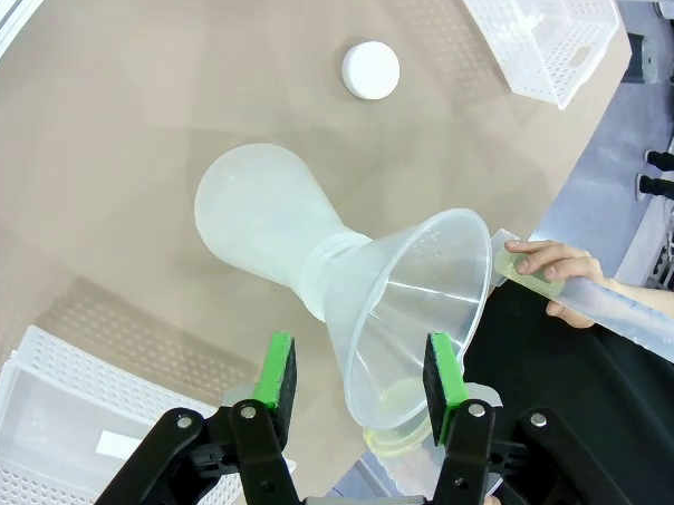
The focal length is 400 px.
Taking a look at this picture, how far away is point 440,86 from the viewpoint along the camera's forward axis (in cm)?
38.2

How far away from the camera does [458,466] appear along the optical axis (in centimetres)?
8.0

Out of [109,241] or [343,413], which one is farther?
[343,413]

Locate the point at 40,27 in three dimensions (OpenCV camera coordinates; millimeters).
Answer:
(-218, -165, 204)

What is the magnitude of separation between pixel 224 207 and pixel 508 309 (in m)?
0.436

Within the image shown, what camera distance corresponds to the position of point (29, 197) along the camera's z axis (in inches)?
9.59

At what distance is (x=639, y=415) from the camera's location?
0.346 m

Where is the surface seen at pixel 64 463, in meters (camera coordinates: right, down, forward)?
(-0.292, 0.224, 0.318)

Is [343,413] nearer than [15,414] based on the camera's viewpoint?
No

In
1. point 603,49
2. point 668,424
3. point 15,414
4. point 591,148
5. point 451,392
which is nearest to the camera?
point 451,392

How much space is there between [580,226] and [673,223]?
2.587 m

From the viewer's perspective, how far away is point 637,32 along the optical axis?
1956 millimetres

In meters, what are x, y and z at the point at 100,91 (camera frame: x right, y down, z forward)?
(-0.175, -0.119, 0.247)

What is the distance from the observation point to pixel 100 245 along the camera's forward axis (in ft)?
0.934

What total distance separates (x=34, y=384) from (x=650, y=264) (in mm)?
4711

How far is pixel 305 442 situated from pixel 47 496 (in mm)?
324

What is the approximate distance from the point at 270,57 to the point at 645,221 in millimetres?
3855

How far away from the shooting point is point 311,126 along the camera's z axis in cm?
33.6

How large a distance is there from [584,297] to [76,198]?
0.430 metres

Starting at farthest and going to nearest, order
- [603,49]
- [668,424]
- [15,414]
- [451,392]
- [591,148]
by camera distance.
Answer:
[591,148]
[603,49]
[668,424]
[15,414]
[451,392]

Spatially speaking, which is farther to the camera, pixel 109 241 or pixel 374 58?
pixel 374 58

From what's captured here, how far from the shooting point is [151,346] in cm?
33.2

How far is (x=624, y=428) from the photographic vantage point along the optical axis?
13.79 inches
